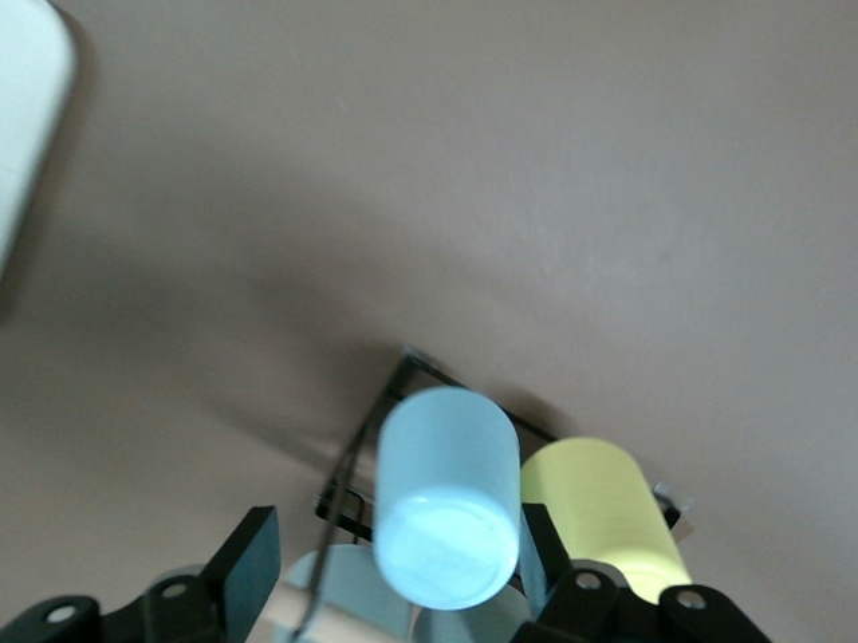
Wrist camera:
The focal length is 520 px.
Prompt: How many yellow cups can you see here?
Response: There is one yellow cup.

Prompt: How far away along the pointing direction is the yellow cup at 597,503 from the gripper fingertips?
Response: Around 7.4 cm to go.

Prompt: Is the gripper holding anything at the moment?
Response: No, its fingers are apart and it doesn't appear to be holding anything.

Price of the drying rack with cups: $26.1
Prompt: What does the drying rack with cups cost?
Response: It costs $26.1.

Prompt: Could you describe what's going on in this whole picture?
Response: Light blue and yellow cups sit by a black wire rack in front of a plain greyish wall. Black gripper fingers reach in from the bottom edge, and part of a pale, rounded object shows in the top left corner. Soft shadows fall across the wall to the left of the rack.

